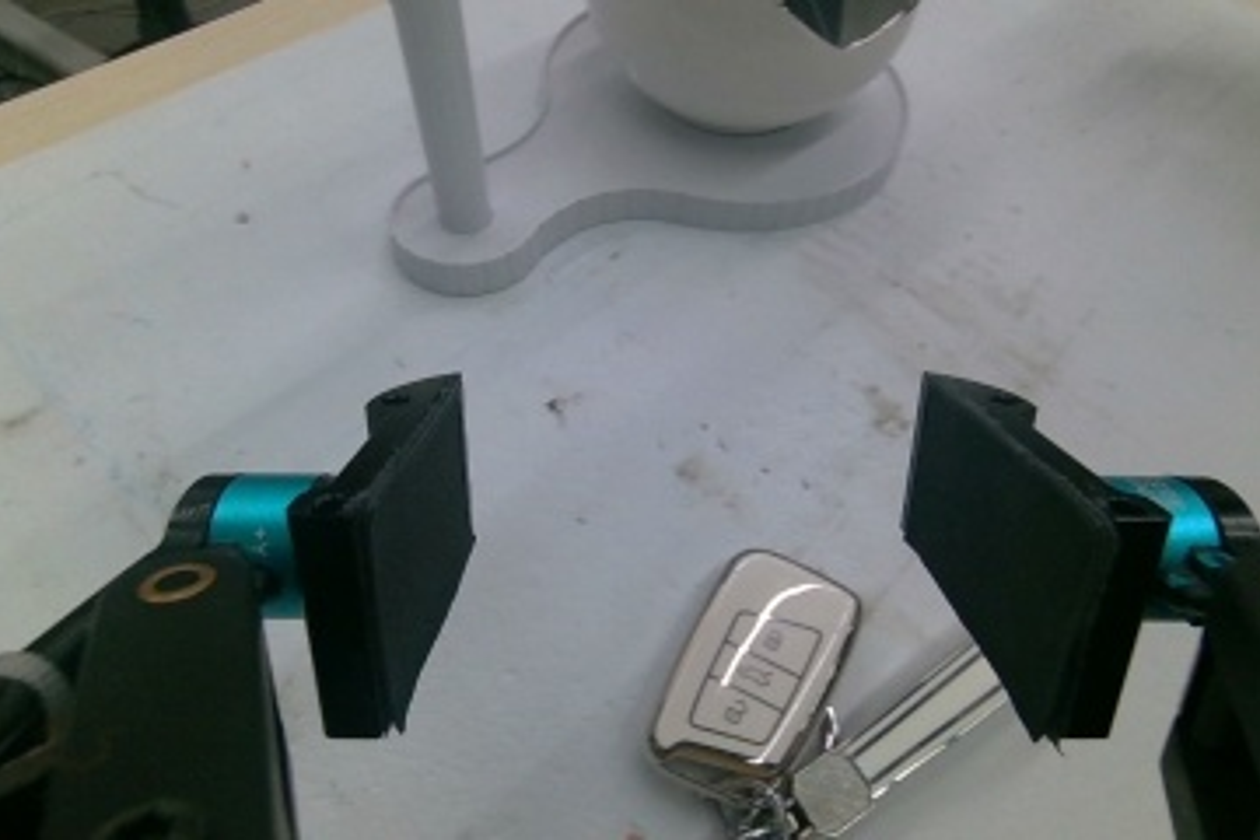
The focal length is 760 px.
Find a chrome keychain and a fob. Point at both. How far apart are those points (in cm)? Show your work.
Chrome keychain: pixel (796, 789), depth: about 18.1 cm
Fob: pixel (764, 652), depth: about 19.8 cm
Difference in the image plane: about 2.8 cm
Depth difference = 19.8 - 18.1 = 1.7 cm
Distance = sqrt(difference in the image plane^2 + depth difference^2) = sqrt(2.8^2 + 1.7^2) = 3.3 cm
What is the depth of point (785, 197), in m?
0.305
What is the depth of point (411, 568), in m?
0.084
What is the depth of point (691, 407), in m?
0.261
